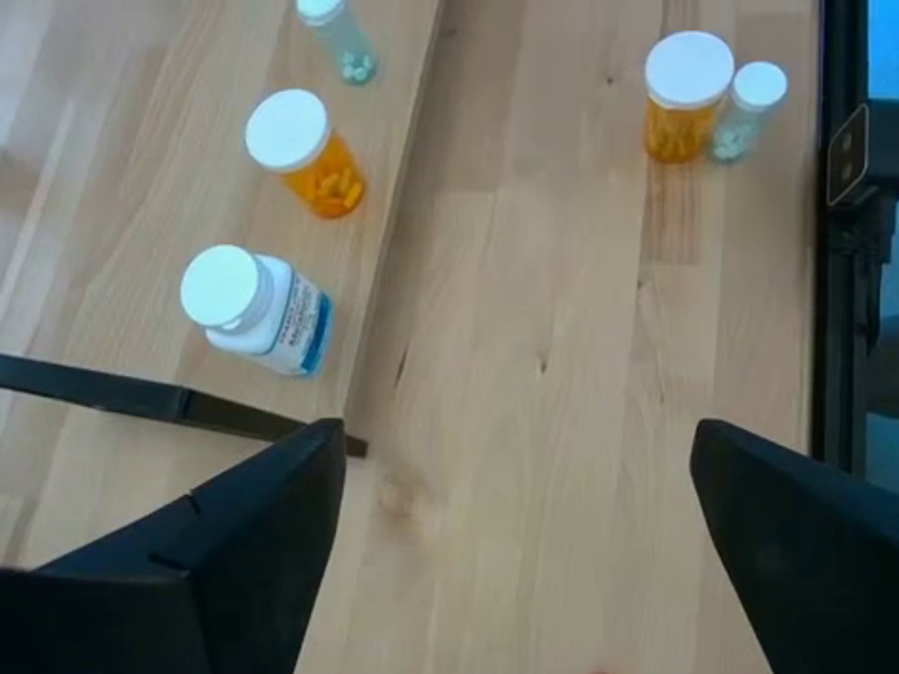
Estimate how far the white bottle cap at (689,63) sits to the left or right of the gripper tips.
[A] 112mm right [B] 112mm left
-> [A] 112mm right
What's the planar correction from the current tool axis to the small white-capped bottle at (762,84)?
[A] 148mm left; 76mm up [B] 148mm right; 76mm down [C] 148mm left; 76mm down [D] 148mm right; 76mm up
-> [D] 148mm right; 76mm up
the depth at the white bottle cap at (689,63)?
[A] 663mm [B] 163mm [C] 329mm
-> [C] 329mm
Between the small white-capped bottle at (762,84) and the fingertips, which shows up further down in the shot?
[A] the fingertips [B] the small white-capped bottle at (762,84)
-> [A] the fingertips
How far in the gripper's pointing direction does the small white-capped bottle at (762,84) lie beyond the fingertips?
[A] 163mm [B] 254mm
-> [B] 254mm
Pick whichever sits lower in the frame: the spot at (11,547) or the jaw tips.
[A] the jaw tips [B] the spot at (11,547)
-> [B] the spot at (11,547)
